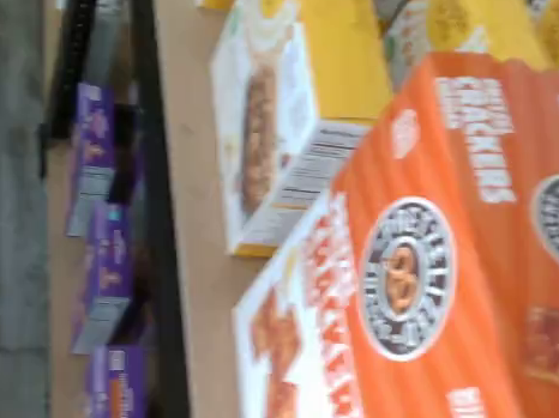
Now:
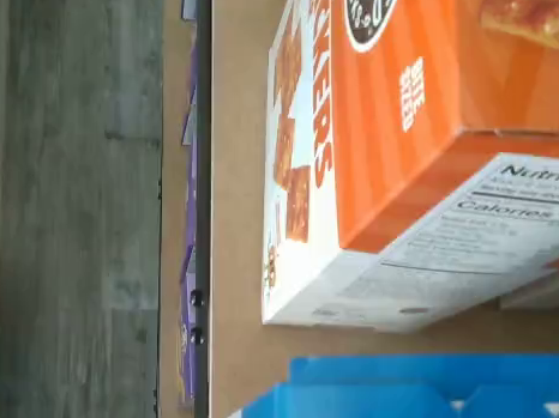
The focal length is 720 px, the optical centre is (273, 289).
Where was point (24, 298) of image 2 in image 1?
out of view
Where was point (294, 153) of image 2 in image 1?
[300, 414]
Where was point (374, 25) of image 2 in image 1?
[409, 346]
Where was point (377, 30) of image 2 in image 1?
[413, 350]
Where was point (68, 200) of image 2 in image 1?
out of view
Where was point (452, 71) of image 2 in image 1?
[512, 406]
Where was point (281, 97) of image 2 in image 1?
[268, 360]
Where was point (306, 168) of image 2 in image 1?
out of view
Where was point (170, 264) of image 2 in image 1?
out of view
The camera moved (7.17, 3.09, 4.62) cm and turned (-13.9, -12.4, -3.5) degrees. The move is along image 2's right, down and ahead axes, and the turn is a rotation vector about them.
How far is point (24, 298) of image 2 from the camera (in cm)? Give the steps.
Same point in image 1: out of view, so can't triangulate
Depth by eye ≈ 102.7 cm
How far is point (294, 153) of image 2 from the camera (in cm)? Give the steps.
Same point in image 1: (300, 414)
Lens distortion: small
With the camera's turn undone = (300, 414) rotated by (13.9, 12.4, 3.5) degrees = (457, 245)
Disparity in x = 457 - 294 = 163 px
Pixels from centre = 457 - 273 = 184 px
Depth = (focal length · move right - pixels from centre · move ahead) / disparity = (720 · 7.17 - 184 · 4.62) / 163 = (5162.4 - 850.08) / 163 = 4312.32 / 163 = 26.5 cm
